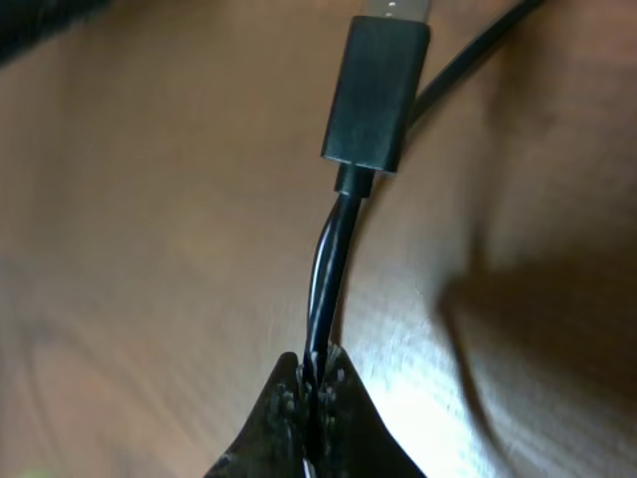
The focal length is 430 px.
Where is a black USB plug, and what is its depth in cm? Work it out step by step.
Location: (390, 32)
Edges: (339, 72), (416, 90)
Apparent size = sqrt((416 - 339)^2 + (90 - 72)^2) = 79 px
Real size ≈ 1.4 cm
Depth = focal length * real size / apparent size = 430 * 1.4 / 79 = 7.6 cm
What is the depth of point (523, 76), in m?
0.112
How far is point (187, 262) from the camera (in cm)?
18.0
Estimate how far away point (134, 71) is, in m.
0.206
